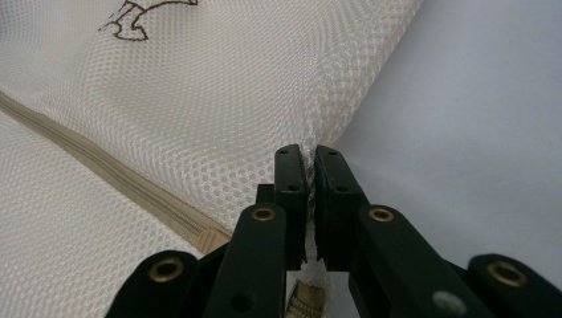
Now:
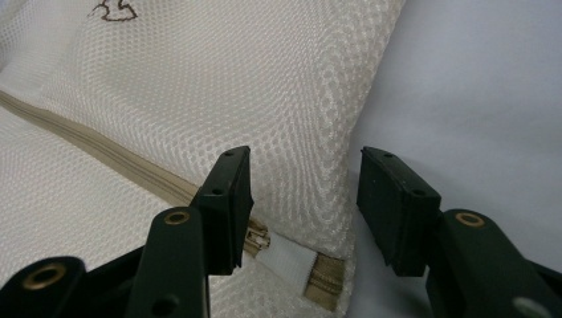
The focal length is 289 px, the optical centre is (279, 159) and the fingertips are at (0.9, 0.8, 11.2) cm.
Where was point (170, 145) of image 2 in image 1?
[166, 163]
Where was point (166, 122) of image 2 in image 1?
[163, 140]
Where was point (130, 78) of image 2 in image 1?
[133, 96]
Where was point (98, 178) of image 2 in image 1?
[90, 189]
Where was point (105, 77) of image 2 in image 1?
[109, 92]
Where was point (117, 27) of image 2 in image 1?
[127, 45]
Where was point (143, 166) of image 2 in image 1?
[137, 181]
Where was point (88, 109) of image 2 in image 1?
[87, 120]
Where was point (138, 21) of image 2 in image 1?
[148, 43]
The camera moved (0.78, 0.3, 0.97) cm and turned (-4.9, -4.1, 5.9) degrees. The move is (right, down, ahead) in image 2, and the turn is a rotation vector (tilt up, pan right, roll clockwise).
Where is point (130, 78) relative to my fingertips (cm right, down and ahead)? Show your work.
Match in image 1: (133, 96)
Lens distortion: small
With the camera's turn undone = (133, 96) rotated by (4.9, 4.1, -5.9) degrees = (149, 86)
Disparity in x = 149 - 130 = 19 px
Pixels from centre = 149 - 279 = -130 px
Depth = (focal length · move right - pixels from centre · move ahead) / disparity = (289 · 0.78 - (-130) · 0.97) / 19 = (225.42 - (-126.1)) / 19 = 351.52 / 19 = 18.5 cm
Right of the camera ≈ -9.7 cm
Down from the camera ≈ -5.2 cm
From the fingertips = (right, down, depth) - fingertips = (-9.7, -5.2, 18.5) - (0.9, 0.8, 11.2) = (-10.6, -6.0, 7.3) cm
Would the fingertips close on that exact spot? no
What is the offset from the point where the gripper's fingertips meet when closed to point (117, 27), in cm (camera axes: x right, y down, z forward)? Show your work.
Match in image 1: (127, 45)
Lens distortion: small
With the camera's turn undone = (127, 45) rotated by (4.9, 4.1, -5.9) degrees = (136, 36)
Disparity in x = 136 - 117 = 19 px
Pixels from centre = 136 - 279 = -143 px
Depth = (focal length · move right - pixels from centre · move ahead) / disparity = (289 · 0.78 - (-143) · 0.97) / 19 = (225.42 - (-138.71)) / 19 = 364.13 / 19 = 19.2 cm
Right of the camera ≈ -10.9 cm
Down from the camera ≈ -8.9 cm
From the fingertips = (right, down, depth) - fingertips = (-10.9, -8.9, 19.2) - (0.9, 0.8, 11.2) = (-11.8, -9.7, 8.0) cm
Would the fingertips close on that exact spot? no
